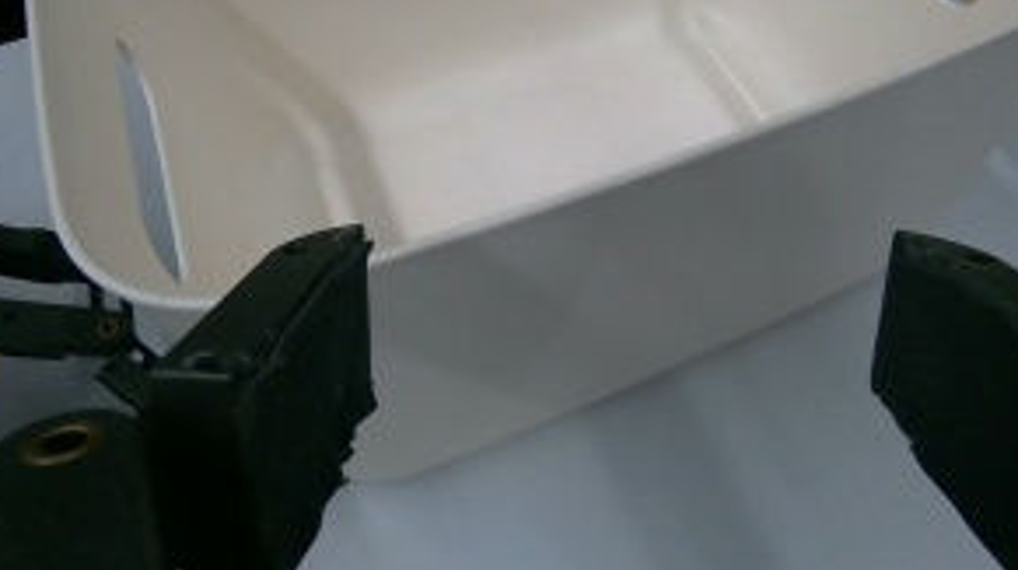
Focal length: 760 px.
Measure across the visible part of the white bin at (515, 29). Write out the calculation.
Actual span ≈ 23.4 cm
Edges: (43, 138), (998, 138)
Span in the image = 998 − 43 = 955 px
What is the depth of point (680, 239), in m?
0.176
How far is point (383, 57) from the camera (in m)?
0.329
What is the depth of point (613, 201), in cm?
14.7
